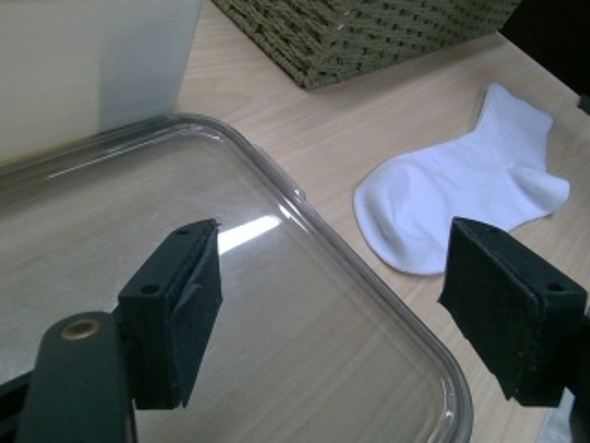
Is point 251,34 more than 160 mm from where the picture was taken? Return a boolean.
True
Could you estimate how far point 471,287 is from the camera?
About 88 mm.
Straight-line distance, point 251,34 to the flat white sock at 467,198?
About 191 mm.
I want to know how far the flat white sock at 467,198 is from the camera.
About 272 mm.
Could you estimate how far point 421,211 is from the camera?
About 246 mm.
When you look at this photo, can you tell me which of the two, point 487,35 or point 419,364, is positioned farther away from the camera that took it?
Point 487,35.
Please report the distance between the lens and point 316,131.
About 256 mm.
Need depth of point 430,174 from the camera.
About 271 mm.
